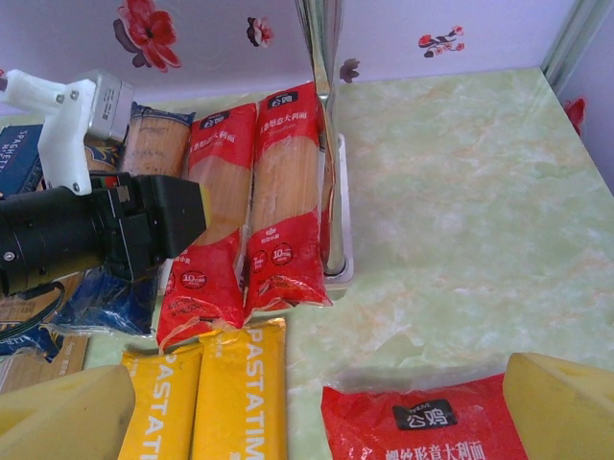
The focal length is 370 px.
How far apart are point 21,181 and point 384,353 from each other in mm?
432

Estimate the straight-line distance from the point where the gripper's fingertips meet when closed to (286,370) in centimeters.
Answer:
30.1

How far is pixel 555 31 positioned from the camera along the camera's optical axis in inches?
21.09

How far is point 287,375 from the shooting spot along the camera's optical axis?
1.220 ft

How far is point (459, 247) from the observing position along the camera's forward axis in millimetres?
429

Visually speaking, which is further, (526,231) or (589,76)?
(589,76)

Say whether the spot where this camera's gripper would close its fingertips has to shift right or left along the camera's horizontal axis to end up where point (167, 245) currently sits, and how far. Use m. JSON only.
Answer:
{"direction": "left", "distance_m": 0.101}

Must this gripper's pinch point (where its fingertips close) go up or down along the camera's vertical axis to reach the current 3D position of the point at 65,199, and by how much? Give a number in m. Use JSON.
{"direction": "up", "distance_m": 0.055}

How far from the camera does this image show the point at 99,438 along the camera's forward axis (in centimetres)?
8.1

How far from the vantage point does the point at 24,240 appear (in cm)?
19.8

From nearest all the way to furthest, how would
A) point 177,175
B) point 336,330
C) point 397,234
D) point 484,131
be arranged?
point 336,330 → point 177,175 → point 397,234 → point 484,131

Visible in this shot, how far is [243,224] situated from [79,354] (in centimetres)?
22.7

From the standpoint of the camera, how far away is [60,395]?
2.92 inches

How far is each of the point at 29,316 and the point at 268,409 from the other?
0.742ft

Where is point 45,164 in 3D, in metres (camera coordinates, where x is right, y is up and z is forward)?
(-0.171, 0.043, 0.239)

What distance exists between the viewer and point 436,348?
14.70 inches

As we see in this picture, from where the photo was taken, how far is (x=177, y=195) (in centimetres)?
26.2

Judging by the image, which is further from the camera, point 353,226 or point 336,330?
point 353,226

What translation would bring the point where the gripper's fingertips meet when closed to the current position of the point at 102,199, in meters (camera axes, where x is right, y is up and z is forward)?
(-0.129, 0.055, 0.134)

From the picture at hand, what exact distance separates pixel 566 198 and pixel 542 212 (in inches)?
1.52

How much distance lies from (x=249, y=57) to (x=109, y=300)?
408mm

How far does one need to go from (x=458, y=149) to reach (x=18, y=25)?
24.67 inches

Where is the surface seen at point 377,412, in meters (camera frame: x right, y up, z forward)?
(0.056, -0.150, 0.307)

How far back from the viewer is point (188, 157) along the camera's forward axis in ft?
1.384

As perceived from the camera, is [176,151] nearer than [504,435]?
No

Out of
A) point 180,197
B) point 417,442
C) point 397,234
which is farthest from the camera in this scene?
point 397,234

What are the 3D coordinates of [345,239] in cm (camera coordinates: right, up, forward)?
(3.6, -0.8, 37.3)
